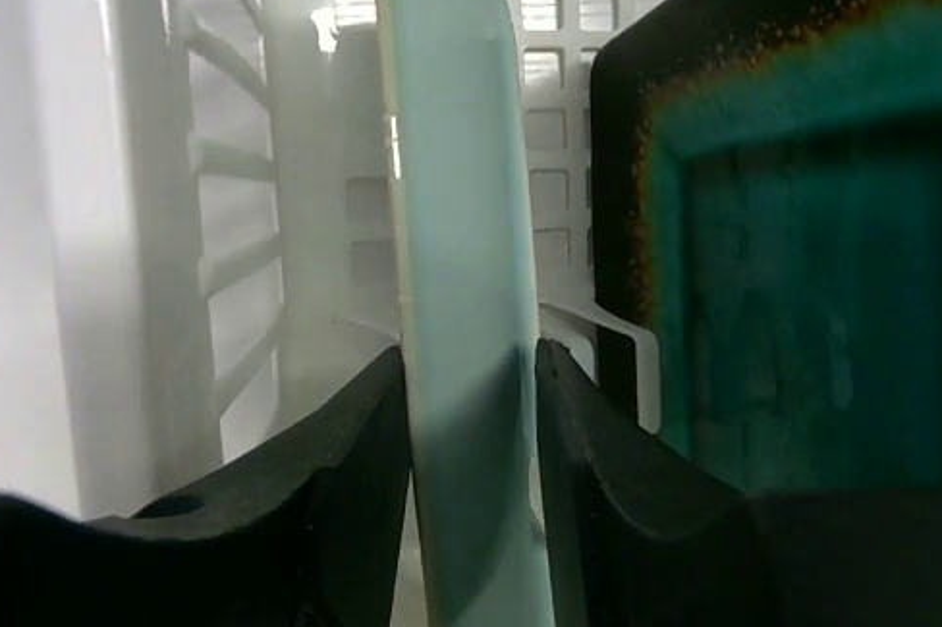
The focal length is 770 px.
hand lined up w/ the pale mint-green plate near (450, 180) to within 0.04 m?
1. Yes 2. No
Answer: 1
How far forward until the jaws are level with the pale mint-green plate near (450, 180)?
1. 0.041 m 2. 0.024 m
Answer: 2
